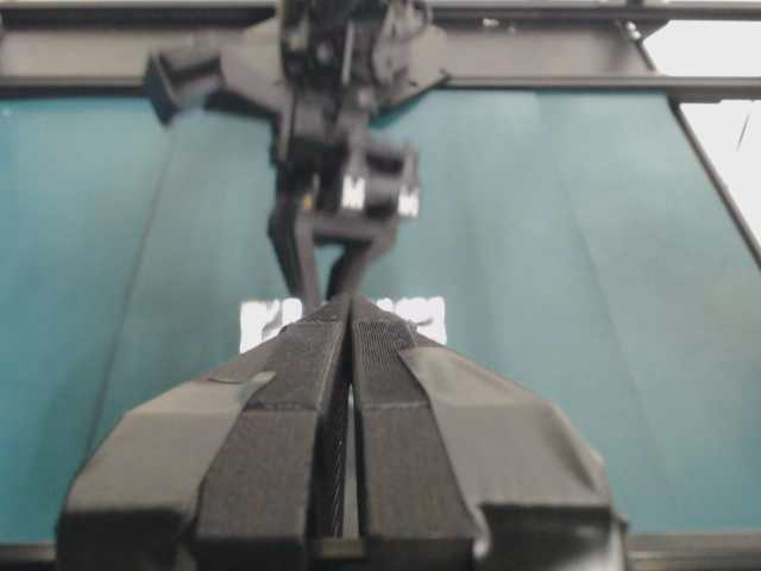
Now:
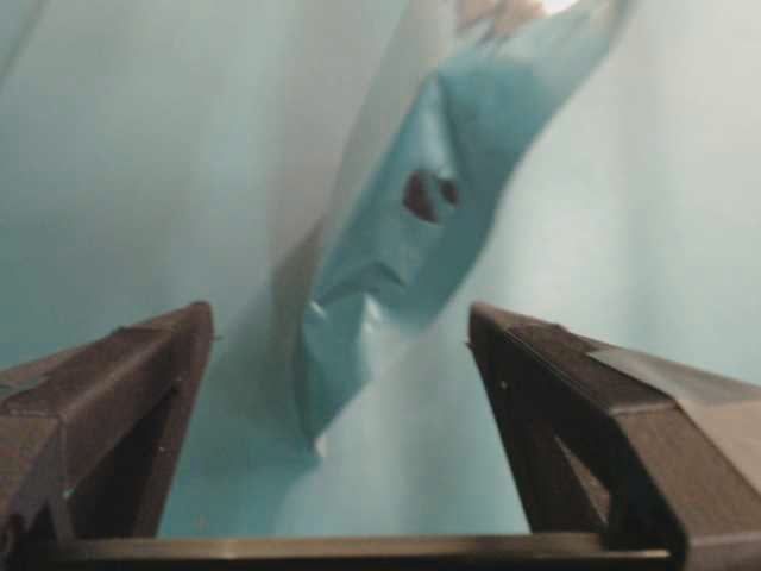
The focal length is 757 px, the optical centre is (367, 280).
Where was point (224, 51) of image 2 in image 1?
[233, 340]
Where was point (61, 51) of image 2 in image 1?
[146, 361]
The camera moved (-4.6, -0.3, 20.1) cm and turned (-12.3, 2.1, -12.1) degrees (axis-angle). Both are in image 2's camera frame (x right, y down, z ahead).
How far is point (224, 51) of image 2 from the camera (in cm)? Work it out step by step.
Same point in image 1: (233, 340)
Lens distortion: small
With the camera's turn undone = (233, 340) rotated by (12.3, -2.1, 12.1) degrees = (210, 145)
Disparity in y = 145 - 51 = 94 px
Pixels from centre = 145 - 280 = -135 px
Depth = (focal length * move down - pixels from centre * move ahead) / disparity = (757 * (-0.3) - (-135) * 20.1) / 94 = (-227.1 - (-2713.5)) / 94 = 2486.4 / 94 = 26.5 cm
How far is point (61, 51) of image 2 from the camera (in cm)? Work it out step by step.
Same point in image 1: (146, 361)
Lens distortion: small
With the camera's turn undone = (146, 361) rotated by (12.3, -2.1, 12.1) degrees = (119, 147)
Disparity in y = 147 - 51 = 96 px
Pixels from centre = 147 - 280 = -133 px
Depth = (focal length * move down - pixels from centre * move ahead) / disparity = (757 * (-0.3) - (-133) * 20.1) / 96 = (-227.1 - (-2673.3)) / 96 = 2446.2 / 96 = 25.5 cm
